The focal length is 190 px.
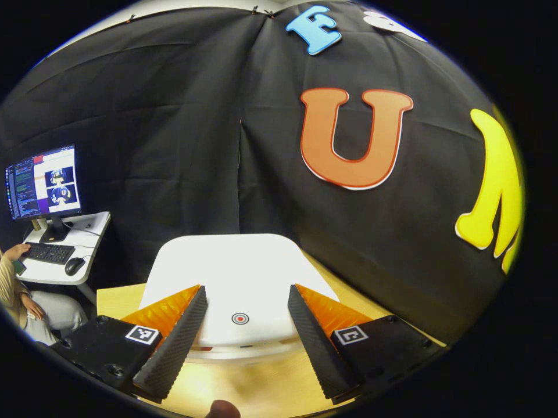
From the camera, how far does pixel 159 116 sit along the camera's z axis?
1.746 ft

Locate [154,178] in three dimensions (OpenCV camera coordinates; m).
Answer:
(-0.522, -0.153, 0.649)

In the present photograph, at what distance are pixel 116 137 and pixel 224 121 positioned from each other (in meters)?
0.47

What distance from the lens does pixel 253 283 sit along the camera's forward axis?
0.595 feet

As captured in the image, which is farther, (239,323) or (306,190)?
(306,190)

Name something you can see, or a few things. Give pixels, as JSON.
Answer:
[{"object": "monitor", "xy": [42, 183]}]

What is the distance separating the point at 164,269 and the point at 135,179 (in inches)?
27.53

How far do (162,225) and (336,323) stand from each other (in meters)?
0.89

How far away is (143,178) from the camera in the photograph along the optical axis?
0.63 metres

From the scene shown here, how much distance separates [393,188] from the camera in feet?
1.16

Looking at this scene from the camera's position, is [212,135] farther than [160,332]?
Yes

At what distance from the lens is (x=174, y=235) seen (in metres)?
0.80

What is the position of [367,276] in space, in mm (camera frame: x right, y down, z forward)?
(254, 208, 451)

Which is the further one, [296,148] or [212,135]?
[212,135]

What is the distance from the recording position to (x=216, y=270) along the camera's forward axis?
0.19m

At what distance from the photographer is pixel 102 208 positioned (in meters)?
0.61

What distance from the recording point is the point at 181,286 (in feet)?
0.51
